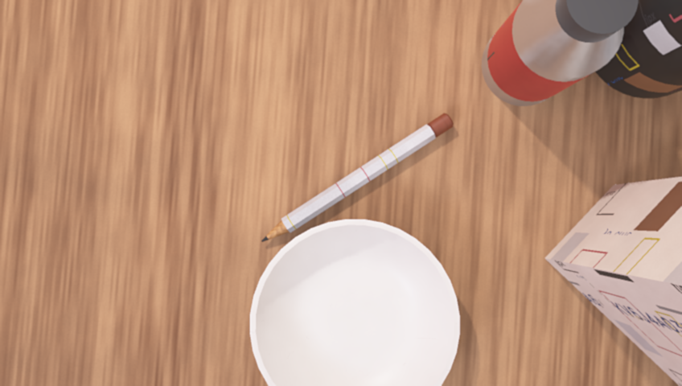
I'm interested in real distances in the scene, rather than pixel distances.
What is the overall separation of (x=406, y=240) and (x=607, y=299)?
0.11 meters

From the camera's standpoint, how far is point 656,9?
0.28m

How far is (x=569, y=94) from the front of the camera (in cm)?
36.1

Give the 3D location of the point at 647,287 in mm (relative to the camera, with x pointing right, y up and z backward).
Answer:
(125, -38, -246)

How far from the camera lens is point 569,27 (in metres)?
0.26

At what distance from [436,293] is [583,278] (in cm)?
7.8

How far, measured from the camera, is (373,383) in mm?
346

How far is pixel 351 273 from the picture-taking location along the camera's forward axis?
0.35 metres

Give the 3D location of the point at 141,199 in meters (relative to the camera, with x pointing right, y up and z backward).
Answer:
(-0.118, -0.004, -0.359)

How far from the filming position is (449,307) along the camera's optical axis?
33.3 cm

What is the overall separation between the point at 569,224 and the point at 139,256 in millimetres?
255

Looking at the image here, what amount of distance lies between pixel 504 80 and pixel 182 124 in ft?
0.61

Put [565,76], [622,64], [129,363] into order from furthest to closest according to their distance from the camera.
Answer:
[129,363], [622,64], [565,76]

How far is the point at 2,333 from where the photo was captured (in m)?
0.35

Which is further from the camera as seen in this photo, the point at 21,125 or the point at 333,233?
the point at 21,125

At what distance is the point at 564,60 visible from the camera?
27.7 centimetres

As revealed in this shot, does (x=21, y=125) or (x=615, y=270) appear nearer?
(x=615, y=270)
